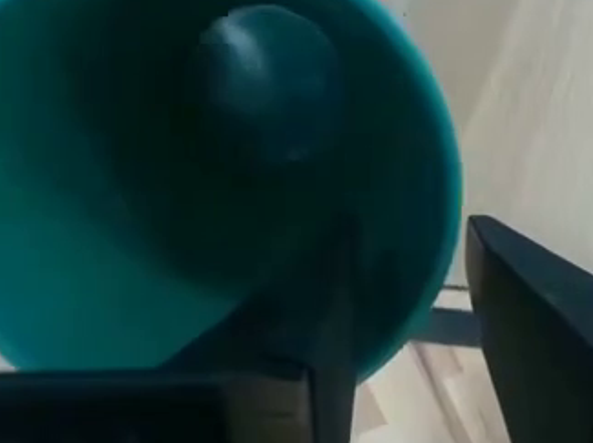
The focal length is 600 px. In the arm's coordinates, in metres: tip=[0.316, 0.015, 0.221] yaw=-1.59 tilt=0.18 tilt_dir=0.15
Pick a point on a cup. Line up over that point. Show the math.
Cup: pixel (192, 290)
Where the gripper would land: (427, 239)
Offset right in the picture ≈ -0.047 m
Offset up in the picture ≈ -0.016 m
Picture right, in the arm's axes = (cos(yaw), sin(yaw)) = (cos(-1.59), sin(-1.59)) = (-0.019, -1.000)
Picture up, in the arm's axes = (-sin(yaw), cos(yaw)) = (1.000, -0.019)
Move = offset right × picture right + offset up × picture up = -0.047 × (-0.019, -1.000) + (-0.016) × (1.000, -0.019) = (-0.015, 0.047) m
Goal = tip + move = (0.316, 0.015) + (-0.015, 0.047) = (0.301, 0.062) m
Distance to move = √((-0.015)² + 0.047²) = 0.049 m
Lined up before moving (within 0.02 m)? 0.049 ≥ 0.02, so no
